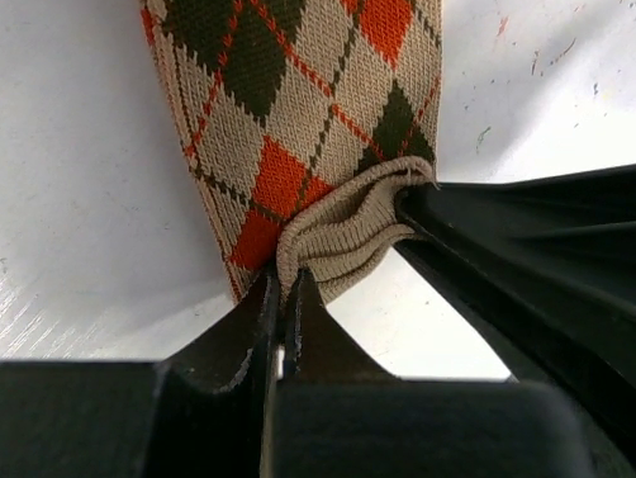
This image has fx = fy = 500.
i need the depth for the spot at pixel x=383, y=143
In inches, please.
The depth is 5.5 in.
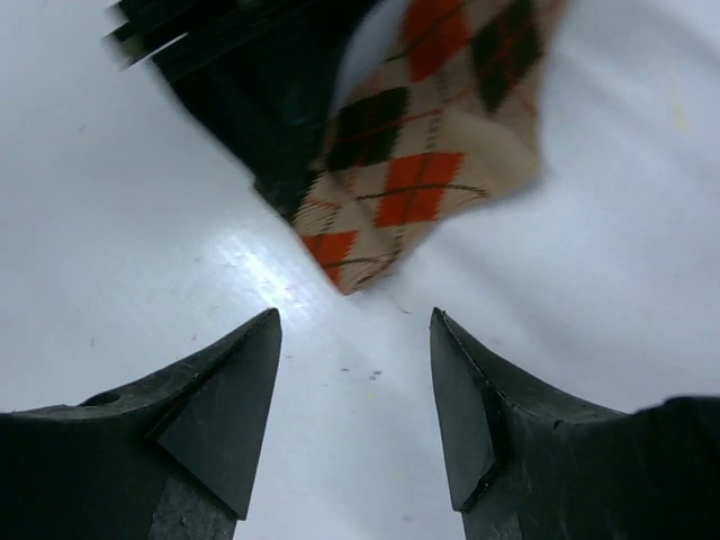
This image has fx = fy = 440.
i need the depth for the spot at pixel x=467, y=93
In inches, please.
The depth is 8.4 in.
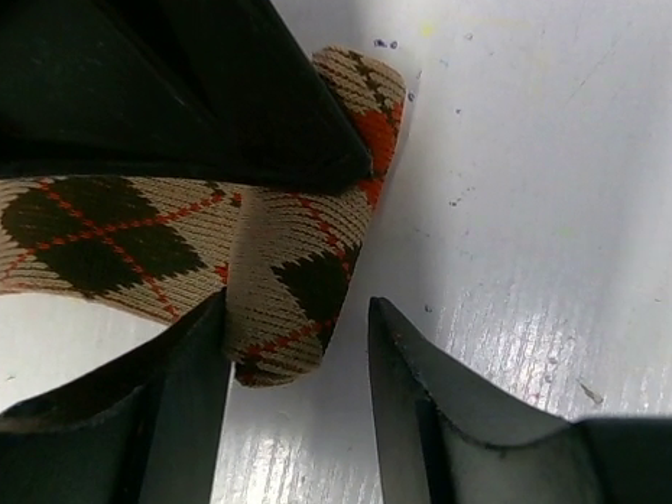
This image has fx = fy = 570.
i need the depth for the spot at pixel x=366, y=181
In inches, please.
The depth is 5.5 in.
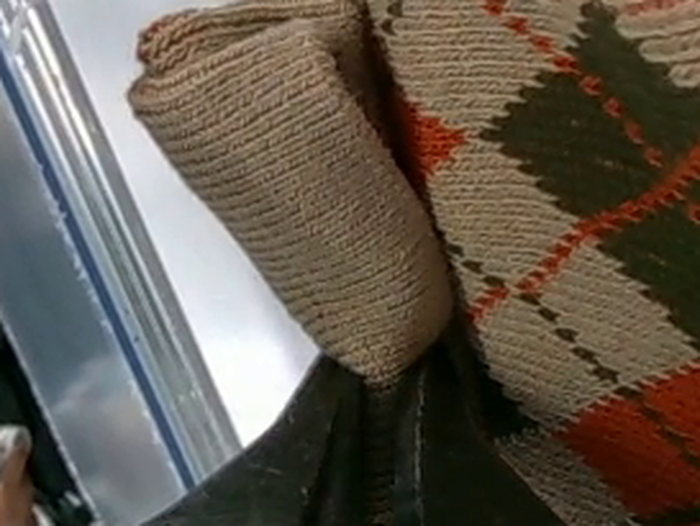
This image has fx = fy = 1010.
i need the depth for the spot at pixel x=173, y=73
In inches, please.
The depth is 4.8 in.
